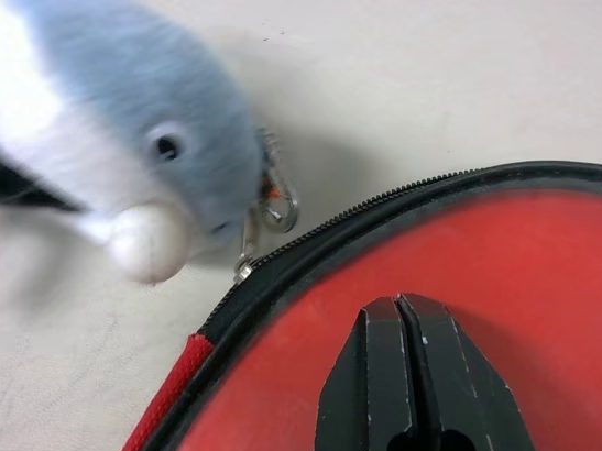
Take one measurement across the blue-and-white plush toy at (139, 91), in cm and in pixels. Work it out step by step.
Physical size: about 5.0 cm
Opposite edges: (49, 190), (191, 36)
Size in the image = sqrt((191 - 49)^2 + (190 - 36)^2) = 209 px
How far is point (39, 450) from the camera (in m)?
0.118
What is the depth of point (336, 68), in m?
0.190
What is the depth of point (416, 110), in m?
0.172
